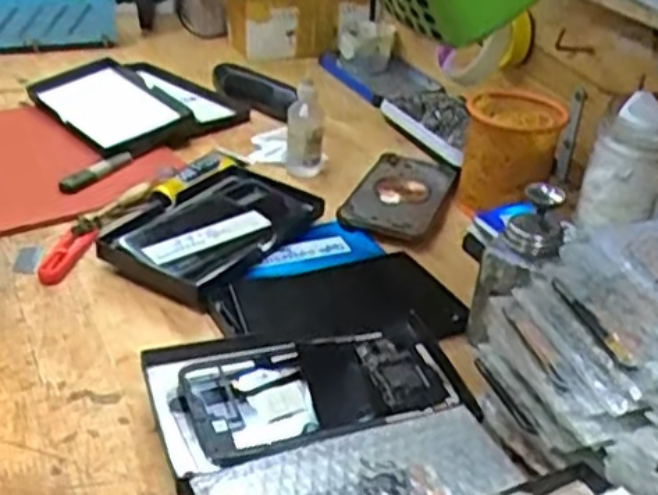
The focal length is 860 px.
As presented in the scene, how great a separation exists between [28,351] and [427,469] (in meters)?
0.28

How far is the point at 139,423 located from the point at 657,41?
1.605ft

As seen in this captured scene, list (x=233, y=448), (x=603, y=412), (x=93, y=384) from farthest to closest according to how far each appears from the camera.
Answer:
(x=93, y=384)
(x=233, y=448)
(x=603, y=412)

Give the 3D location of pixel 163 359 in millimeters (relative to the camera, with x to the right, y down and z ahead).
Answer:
(-102, 69, 526)

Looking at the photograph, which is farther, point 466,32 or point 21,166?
point 21,166

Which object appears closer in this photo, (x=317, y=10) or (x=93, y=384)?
(x=93, y=384)

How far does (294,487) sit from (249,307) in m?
0.19

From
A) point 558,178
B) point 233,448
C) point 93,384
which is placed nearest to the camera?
point 233,448

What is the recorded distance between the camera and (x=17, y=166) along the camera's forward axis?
82.5 cm

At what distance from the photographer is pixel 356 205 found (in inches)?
28.62

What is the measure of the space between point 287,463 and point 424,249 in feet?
0.96

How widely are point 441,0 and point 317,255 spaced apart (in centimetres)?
32.7

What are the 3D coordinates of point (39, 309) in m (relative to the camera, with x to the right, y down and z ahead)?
(-0.203, 0.044, 0.597)

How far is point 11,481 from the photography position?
0.47 metres

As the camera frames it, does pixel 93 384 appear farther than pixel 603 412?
Yes

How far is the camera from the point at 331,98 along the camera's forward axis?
976 mm

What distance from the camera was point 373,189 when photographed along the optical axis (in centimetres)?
74.9

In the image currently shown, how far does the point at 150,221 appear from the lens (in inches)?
26.36

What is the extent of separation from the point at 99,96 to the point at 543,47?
17.14 inches

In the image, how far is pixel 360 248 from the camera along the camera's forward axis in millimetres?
683

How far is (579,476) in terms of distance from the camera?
429 millimetres

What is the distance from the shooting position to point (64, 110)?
86.4 centimetres

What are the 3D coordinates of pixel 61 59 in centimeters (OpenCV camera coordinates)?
(-30.3, -21.4, 96.3)
